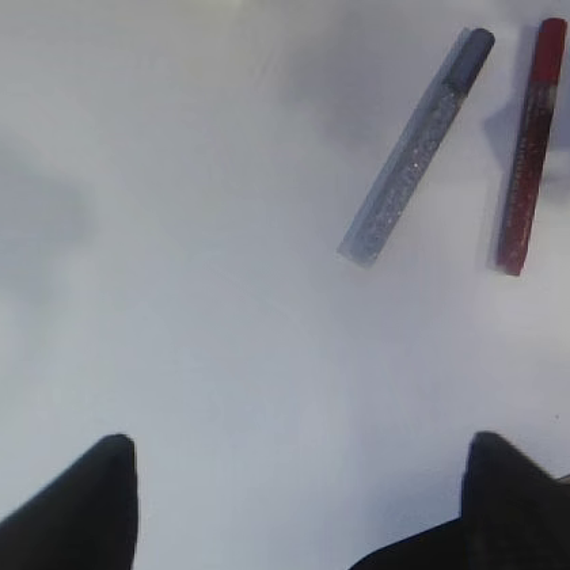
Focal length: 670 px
Looking down the gripper's axis, how far ahead of the tips is the silver glue at (420, 143)? Measure in inches. Roughly is fine.
9 in.
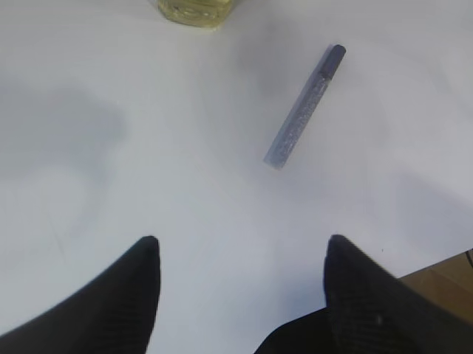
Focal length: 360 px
Looking down the gripper's axis, how far ahead of the tips is the glue stick at (304, 105)? Measure in inches. Roughly is fine.
9 in.
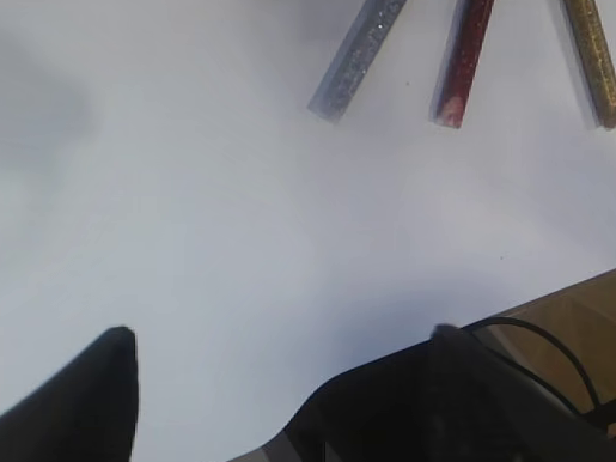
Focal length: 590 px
Looking down the gripper's axis, how far ahead of the tips is the glue sticks at (469, 34)? Measure in inches. Roughly is fine.
10 in.
